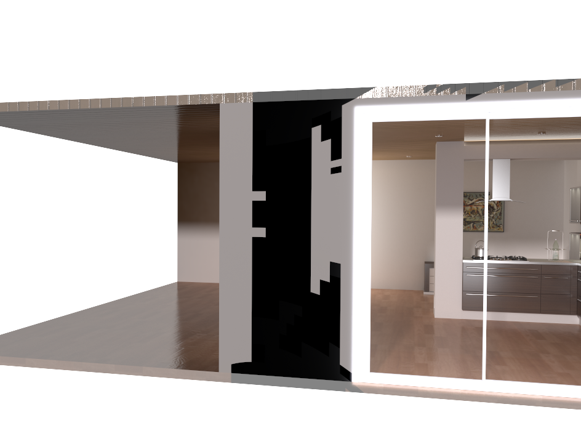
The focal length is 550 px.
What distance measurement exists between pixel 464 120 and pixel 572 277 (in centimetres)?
323

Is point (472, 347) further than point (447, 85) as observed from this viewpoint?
Yes

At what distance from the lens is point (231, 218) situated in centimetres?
545

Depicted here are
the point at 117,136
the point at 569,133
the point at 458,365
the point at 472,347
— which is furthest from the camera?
the point at 117,136

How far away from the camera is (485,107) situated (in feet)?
16.2

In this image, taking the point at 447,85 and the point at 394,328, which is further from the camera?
the point at 394,328

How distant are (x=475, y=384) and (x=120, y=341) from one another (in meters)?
4.20

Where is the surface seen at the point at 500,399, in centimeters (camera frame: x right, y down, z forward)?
(190, 165, 492)

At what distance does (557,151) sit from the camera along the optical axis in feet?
26.2

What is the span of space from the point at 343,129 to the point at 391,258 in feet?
21.8

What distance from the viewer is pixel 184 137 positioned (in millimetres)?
8070

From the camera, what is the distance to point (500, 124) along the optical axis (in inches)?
261

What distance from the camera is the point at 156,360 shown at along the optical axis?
5912mm

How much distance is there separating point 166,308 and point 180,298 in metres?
1.01

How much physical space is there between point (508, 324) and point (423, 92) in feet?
14.4

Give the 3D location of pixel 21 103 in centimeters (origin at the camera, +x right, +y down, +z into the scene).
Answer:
(-293, -124, 595)

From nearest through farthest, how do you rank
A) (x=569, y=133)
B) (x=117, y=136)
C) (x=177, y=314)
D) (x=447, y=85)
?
(x=447, y=85)
(x=569, y=133)
(x=117, y=136)
(x=177, y=314)

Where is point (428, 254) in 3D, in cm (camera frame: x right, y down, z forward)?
(284, 76, 1125)

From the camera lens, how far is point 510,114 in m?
4.93

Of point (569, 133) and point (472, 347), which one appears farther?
point (569, 133)

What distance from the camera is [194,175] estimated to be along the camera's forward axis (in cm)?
1233

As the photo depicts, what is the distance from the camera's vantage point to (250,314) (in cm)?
542

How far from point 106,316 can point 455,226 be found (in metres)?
5.51
